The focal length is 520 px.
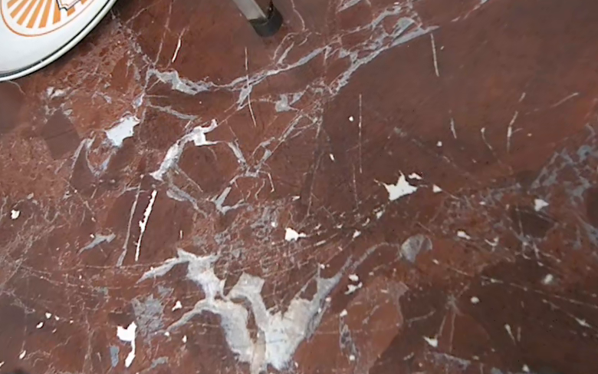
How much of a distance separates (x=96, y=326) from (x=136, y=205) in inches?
2.18

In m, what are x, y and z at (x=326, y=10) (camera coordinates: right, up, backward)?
(0.014, 0.085, -0.257)

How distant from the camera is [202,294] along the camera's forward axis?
0.241 meters

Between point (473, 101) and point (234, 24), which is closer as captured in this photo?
point (473, 101)

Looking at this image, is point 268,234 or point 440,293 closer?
point 440,293

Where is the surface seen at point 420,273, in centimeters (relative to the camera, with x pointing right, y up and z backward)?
(4.6, -3.0, -21.0)

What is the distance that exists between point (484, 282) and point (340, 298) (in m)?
0.055

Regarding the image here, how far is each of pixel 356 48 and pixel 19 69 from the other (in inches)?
8.41

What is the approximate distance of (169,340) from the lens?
0.791ft

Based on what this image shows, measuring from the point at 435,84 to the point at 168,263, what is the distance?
0.478 feet

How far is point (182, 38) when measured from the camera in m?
0.288

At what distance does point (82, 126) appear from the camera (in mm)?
297

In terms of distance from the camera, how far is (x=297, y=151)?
0.796 feet

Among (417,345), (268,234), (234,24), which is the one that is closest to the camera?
(417,345)

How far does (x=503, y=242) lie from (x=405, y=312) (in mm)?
44

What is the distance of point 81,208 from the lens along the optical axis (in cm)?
28.0

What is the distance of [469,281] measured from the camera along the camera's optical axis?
0.666ft

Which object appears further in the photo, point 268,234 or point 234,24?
point 234,24

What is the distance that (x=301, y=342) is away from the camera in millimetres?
219

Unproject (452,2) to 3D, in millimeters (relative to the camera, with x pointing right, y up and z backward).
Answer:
(71, 80, -234)

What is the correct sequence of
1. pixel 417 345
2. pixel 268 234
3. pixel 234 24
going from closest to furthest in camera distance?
1. pixel 417 345
2. pixel 268 234
3. pixel 234 24

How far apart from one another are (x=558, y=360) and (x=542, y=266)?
0.028 meters

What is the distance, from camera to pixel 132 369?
244mm
